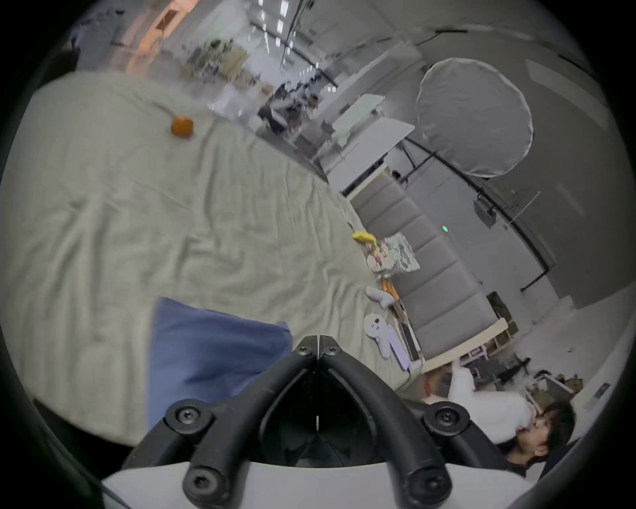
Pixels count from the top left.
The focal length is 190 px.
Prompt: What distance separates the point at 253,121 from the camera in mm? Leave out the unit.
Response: 2482

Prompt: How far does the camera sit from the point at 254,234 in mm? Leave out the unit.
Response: 414

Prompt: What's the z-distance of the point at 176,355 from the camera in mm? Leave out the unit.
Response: 158

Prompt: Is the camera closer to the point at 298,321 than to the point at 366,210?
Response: Yes.

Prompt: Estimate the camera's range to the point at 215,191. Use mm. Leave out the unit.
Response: 393

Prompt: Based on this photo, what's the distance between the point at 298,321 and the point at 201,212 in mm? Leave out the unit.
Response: 293

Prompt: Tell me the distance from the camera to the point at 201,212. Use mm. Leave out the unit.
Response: 327

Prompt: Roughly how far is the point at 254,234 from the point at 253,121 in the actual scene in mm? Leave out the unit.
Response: 3131

